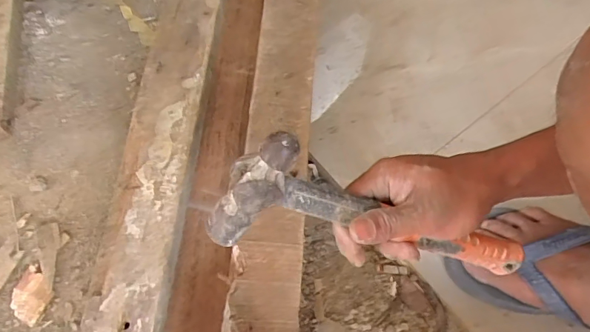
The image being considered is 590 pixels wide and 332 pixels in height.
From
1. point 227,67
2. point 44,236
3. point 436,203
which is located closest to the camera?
point 436,203

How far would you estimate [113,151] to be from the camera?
0.556 meters

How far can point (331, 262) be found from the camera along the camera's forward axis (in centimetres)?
49.8

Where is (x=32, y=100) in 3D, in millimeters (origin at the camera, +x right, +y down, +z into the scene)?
(-329, -82, 566)

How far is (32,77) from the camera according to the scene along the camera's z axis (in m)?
0.581

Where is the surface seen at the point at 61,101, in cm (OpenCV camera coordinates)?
(-29.5, -8.2, 57.1)

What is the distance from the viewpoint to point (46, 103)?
56.8 cm

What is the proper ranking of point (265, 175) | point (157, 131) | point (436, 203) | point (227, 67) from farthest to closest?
point (227, 67) → point (157, 131) → point (436, 203) → point (265, 175)

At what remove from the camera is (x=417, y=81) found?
58.7 cm

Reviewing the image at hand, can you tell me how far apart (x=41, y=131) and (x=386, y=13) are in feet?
1.562

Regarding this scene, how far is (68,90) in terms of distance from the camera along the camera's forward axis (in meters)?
0.578

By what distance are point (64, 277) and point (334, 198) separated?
1.113 feet

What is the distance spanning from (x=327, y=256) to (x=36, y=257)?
0.317 metres

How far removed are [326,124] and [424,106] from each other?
0.415 ft

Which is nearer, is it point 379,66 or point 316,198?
point 316,198

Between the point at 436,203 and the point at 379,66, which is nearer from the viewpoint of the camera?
the point at 436,203

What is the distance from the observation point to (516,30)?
63.6cm

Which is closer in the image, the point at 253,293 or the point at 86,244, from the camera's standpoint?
the point at 253,293

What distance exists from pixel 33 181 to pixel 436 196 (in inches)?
17.79

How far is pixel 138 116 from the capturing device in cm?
46.0

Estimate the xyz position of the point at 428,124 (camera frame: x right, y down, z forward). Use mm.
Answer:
(164, -51, 557)

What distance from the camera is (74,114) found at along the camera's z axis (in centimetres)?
56.6

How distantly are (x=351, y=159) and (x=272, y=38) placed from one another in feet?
0.553
